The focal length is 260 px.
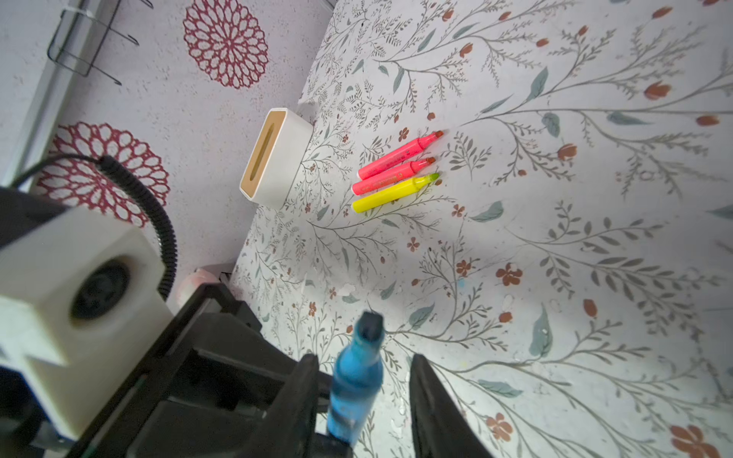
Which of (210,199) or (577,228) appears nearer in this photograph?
(577,228)

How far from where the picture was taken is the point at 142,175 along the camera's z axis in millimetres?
541

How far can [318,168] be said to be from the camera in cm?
45.6

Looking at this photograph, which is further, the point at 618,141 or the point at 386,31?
the point at 386,31

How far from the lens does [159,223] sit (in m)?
0.17

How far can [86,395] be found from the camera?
0.10 metres

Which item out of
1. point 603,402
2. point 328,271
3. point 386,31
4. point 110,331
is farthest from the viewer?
point 386,31

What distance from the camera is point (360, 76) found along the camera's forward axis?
1.429 ft

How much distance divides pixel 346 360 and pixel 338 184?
337 millimetres

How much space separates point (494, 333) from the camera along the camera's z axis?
0.19 m

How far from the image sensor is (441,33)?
0.32 m

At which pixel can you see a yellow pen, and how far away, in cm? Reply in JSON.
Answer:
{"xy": [390, 194], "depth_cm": 29.0}

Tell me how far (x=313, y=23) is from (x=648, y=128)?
2.406ft

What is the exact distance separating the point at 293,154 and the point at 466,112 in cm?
34.1

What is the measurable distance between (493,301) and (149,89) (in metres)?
0.69

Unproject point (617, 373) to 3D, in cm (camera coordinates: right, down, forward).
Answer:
(14.0, 7.9, 14.2)

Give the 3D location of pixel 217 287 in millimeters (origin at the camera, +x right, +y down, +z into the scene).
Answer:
(-90, 37, 157)

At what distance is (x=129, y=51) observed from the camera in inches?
19.04
